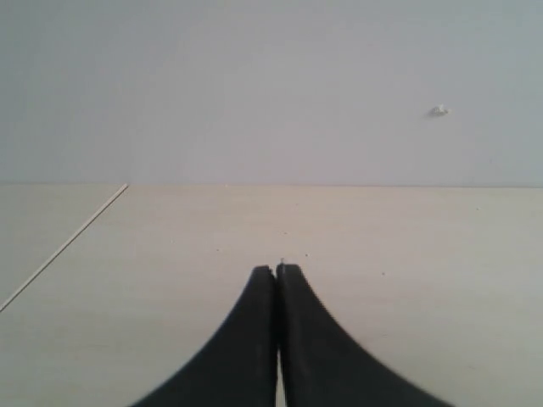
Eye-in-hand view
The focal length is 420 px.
i need the depth for point [287, 194]
[A] 43.4 cm
[B] 28.2 cm
[C] 67.0 cm
[D] 103.2 cm
Answer: C
Please determine how far apart point [480, 384] and point [416, 54] are.
[A] 23.3 cm
[B] 72.9 cm
[C] 41.2 cm
[D] 129.1 cm
Answer: C
Depth reading at point [506, 310]?
[A] 69.9 cm
[B] 41.2 cm
Answer: B
Quick check: how far is point [384, 153] from point [506, 310]?
[A] 42.2 cm
[B] 29.8 cm
[C] 21.1 cm
[D] 14.9 cm
Answer: B
Checking: how far is point [270, 192] from my camera right now?
[A] 107.5 cm
[B] 67.9 cm
Answer: B
Please report the distance between the lens and point [480, 384].
[A] 33.9 cm
[B] 20.9 cm
[C] 8.0 cm
[D] 13.0 cm
Answer: A
Give me the depth of point [384, 153].
[A] 311.0 cm
[B] 142.2 cm
[C] 65.0 cm
[D] 29.7 cm
Answer: C
please estimate depth for point [416, 54]
[A] 32.1 cm
[B] 57.3 cm
Answer: B
